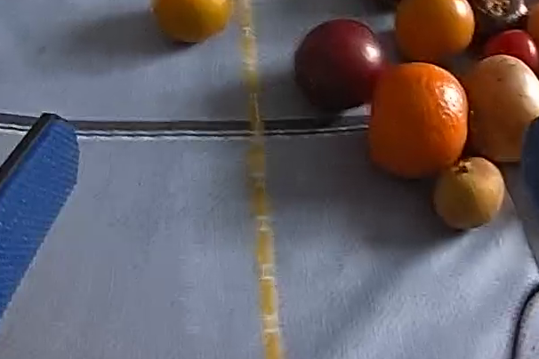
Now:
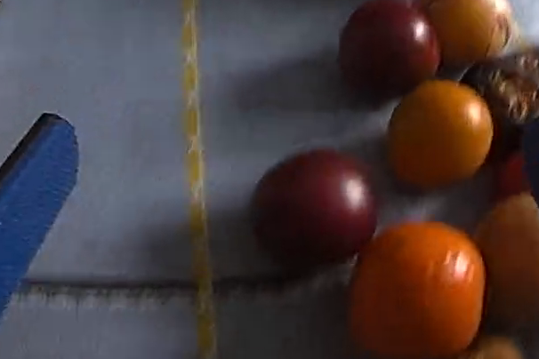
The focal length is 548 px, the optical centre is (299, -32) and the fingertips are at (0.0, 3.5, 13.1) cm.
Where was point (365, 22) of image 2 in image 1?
out of view
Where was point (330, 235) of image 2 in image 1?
[352, 73]
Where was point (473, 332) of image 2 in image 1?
[462, 145]
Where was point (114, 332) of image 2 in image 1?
[183, 156]
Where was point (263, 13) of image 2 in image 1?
out of view
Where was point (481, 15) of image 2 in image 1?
out of view
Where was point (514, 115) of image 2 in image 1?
[491, 12]
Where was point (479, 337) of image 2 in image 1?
[468, 151]
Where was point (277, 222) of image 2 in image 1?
[314, 65]
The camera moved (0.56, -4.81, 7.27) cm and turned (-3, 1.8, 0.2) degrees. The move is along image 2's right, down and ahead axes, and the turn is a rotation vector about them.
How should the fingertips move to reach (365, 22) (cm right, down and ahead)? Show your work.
Match in image 1: out of view, so can't triangulate
Estimated depth ≈ 20.6 cm
Right of the camera = (x - centre x) · depth / focal length = (365 - 299) · 20.6 / 548 = 2.5 cm
Down from the camera = (y - centre y) · depth / focal length = (22 - (-32)) · 20.6 / 548 = 2.0 cm
Offset = (right, down, depth) - fingertips = (2.5, 2.0, 20.6) - (0.0, 3.5, 13.1) = (2.5, -1.5, 7.5) cm
Between the fingers? no
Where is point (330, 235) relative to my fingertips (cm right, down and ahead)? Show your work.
Match in image 1: (352, 73)
Lens distortion: too large to triangulate
Estimated depth ≈ 14.7 cm
Right of the camera ≈ 0.9 cm
Down from the camera ≈ 7.9 cm
Offset = (right, down, depth) - fingertips = (0.9, 7.9, 14.7) - (0.0, 3.5, 13.1) = (0.9, 4.4, 1.6) cm
Between the fingers? no
